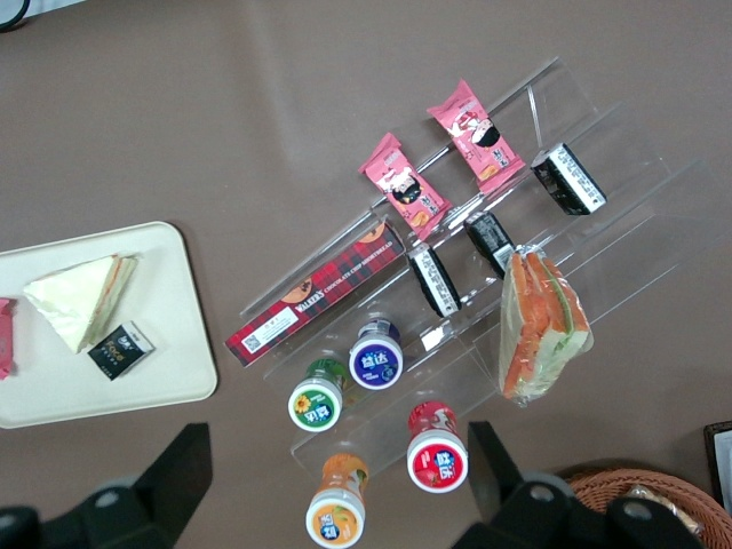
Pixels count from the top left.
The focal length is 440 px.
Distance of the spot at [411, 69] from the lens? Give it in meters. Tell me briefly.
It's roughly 0.556 meters from the lens.
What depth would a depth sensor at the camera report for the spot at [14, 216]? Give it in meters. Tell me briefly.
0.626 meters.
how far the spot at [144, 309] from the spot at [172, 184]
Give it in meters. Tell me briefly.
About 0.183 meters apart.
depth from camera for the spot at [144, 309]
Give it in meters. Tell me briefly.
I'd estimate 0.630 meters.
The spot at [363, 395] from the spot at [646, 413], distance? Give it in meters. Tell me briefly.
approx 0.393 meters
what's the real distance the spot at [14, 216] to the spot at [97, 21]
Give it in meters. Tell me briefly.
I get 0.298 meters.
